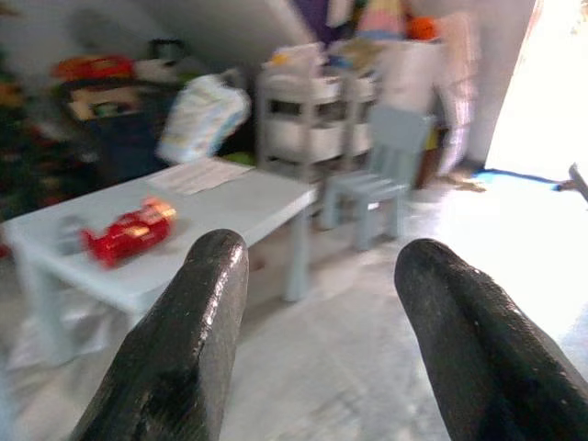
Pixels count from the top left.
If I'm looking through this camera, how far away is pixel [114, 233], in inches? 30.7 in
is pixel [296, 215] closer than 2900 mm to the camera yes
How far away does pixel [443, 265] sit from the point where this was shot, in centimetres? 8.5 cm
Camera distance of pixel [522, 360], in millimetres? 59 mm
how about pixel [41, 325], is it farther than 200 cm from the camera no
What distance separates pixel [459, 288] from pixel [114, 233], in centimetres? 81.8 cm
